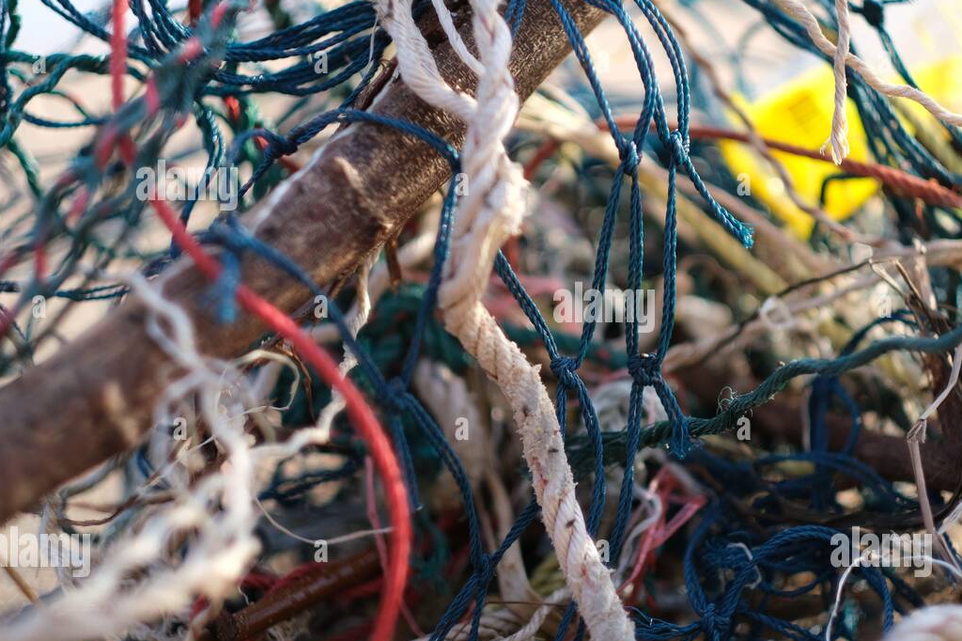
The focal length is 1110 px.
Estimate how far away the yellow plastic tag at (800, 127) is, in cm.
46.3
